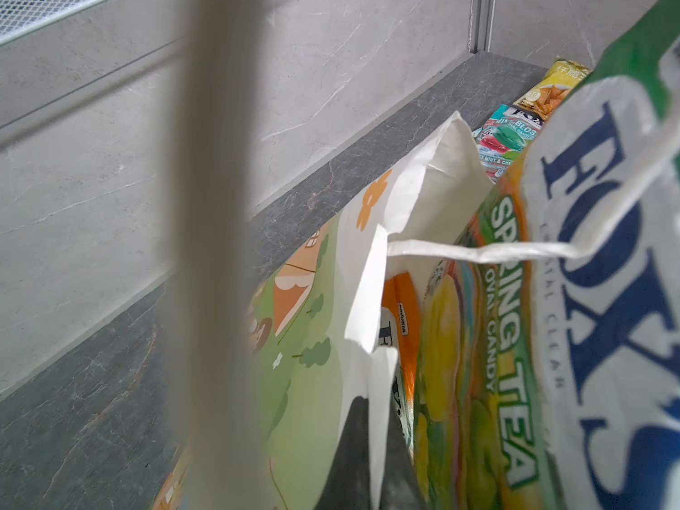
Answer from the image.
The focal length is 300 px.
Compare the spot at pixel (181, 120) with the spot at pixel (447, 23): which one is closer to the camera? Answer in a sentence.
Out of the spot at pixel (181, 120) and the spot at pixel (447, 23), closest to the camera is the spot at pixel (181, 120).
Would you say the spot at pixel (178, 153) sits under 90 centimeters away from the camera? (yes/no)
Yes
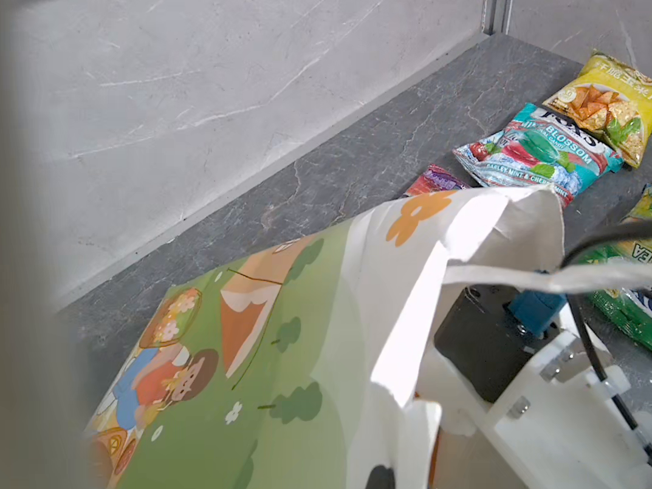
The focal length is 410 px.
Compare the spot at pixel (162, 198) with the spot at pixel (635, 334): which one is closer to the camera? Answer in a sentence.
Out of the spot at pixel (162, 198) and the spot at pixel (635, 334), closest to the camera is the spot at pixel (635, 334).
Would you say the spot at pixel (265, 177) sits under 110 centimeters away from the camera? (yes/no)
Yes
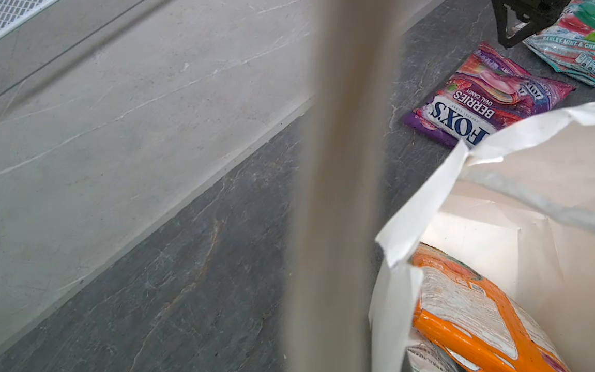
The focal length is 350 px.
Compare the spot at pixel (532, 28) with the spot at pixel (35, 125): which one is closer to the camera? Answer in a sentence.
Out of the spot at pixel (532, 28) and the spot at pixel (35, 125), closest to the camera is the spot at pixel (532, 28).
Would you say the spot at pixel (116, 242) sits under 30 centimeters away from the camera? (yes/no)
No
